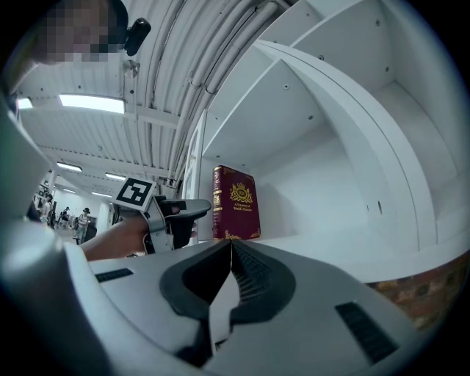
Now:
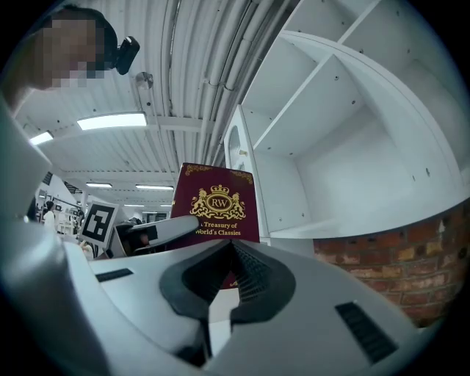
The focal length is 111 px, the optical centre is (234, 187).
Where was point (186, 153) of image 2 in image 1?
[161, 149]
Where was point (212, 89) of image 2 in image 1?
[193, 90]
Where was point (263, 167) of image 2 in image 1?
[208, 175]
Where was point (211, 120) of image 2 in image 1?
[189, 120]
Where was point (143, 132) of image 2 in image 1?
[121, 119]
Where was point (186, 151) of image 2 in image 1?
[161, 146]
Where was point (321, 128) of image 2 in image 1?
[273, 141]
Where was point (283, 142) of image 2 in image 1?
[232, 152]
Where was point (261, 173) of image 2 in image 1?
[204, 181]
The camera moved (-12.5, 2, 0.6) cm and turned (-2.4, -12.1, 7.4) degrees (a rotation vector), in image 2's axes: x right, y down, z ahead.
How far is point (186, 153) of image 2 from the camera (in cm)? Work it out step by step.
In image 1: (161, 149)
Lens distortion: too large to triangulate
Depth by eye ≈ 231.5 cm
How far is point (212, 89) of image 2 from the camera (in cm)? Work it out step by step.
In image 1: (193, 90)
Lens distortion: too large to triangulate
Depth by eye ≈ 85.8 cm
